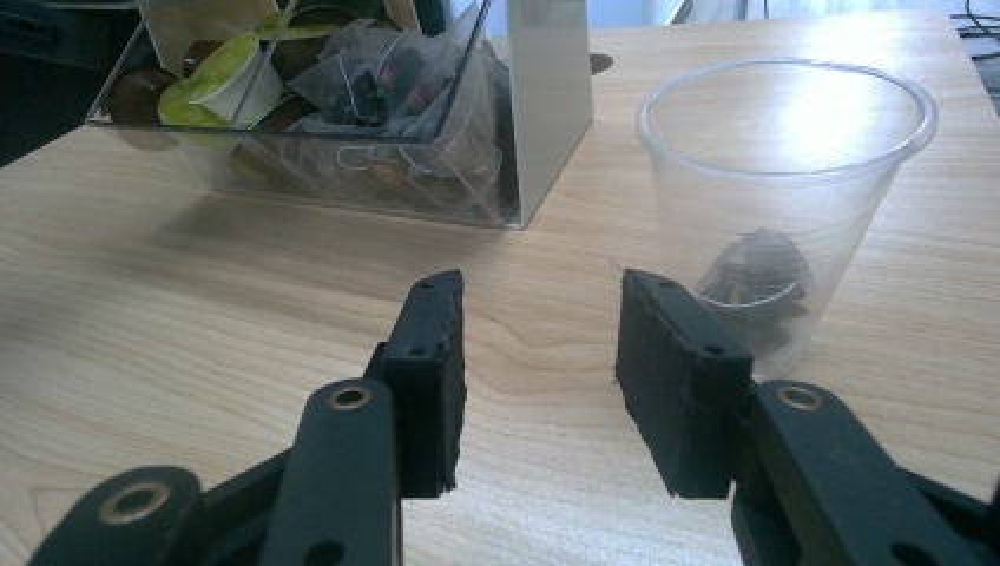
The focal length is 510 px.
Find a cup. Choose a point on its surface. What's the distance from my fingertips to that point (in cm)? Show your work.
Where the fingertips would meet: pixel (539, 312), depth ≈ 11.2 cm
Cup: pixel (779, 137), depth ≈ 17.0 cm
Forward = object depth - fingertip depth = 17.0 - 11.2 = 5.8 cm
Right of the fingertips ≈ 8.5 cm
Down from the fingertips ≈ -5.5 cm
Total distance = √(forward² + right² + down²) = √(5.8² + 8.5² + (-5.5)²) = 11.7 cm
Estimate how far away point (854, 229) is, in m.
0.14
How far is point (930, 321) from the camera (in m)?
0.19
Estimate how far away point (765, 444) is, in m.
0.07
